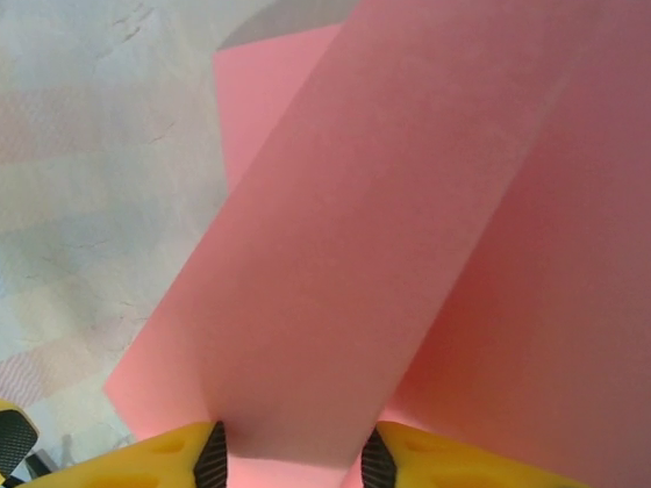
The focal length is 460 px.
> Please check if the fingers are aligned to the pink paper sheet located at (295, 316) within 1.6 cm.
No.
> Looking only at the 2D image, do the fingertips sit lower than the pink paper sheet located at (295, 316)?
Yes.
